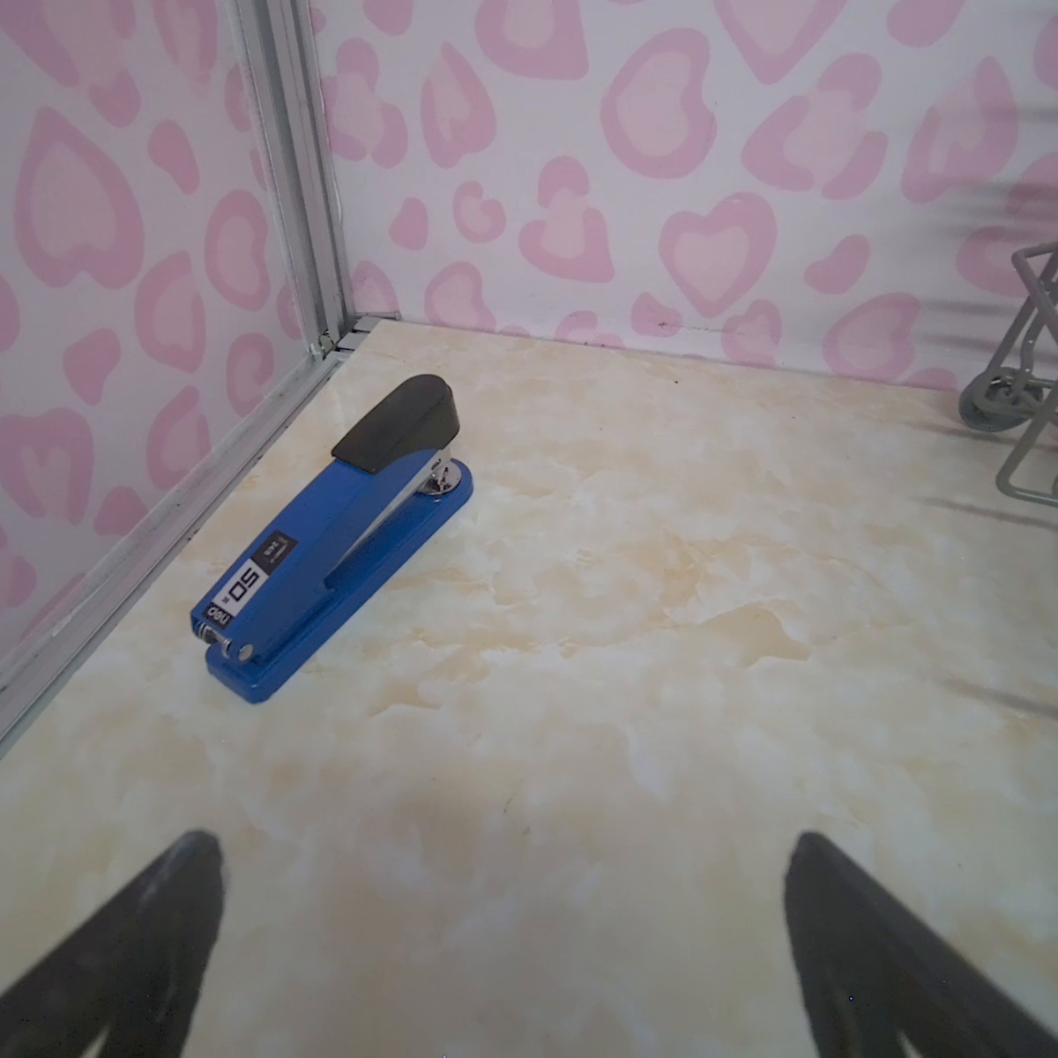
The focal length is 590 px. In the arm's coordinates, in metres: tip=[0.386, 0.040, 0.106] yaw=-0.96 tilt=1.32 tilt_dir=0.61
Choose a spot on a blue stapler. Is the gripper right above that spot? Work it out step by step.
Blue stapler: at (331, 540)
Spot straight below the gripper: (486, 1027)
Offset right in the picture ≈ -0.062 m
Offset up in the picture ≈ 0.138 m
Picture right, in the arm's axes = (cos(yaw), sin(yaw)) = (cos(-0.96), sin(-0.96)) = (0.574, -0.819)
Picture up, in the arm's axes = (-sin(yaw), cos(yaw)) = (0.819, 0.574)
Move = offset right × picture right + offset up × picture up = -0.062 × (0.574, -0.819) + 0.138 × (0.819, 0.574) = (0.077, 0.130) m
New position = tip + move = (0.386, 0.040) + (0.077, 0.130) = (0.463, 0.170) m
Distance to move = √(0.077² + 0.130²) = 0.151 m
Lined up (within 0.02 m)? 0.151 ≥ 0.02, so no
